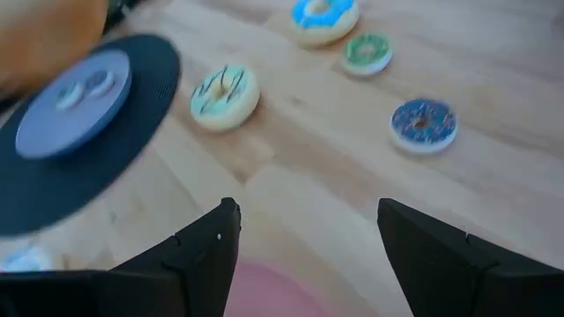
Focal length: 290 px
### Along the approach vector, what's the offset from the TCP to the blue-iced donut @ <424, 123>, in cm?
12.3 cm

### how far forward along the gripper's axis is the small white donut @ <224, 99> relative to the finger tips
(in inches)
8.1 in

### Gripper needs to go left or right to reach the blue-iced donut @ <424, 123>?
right

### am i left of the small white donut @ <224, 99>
no

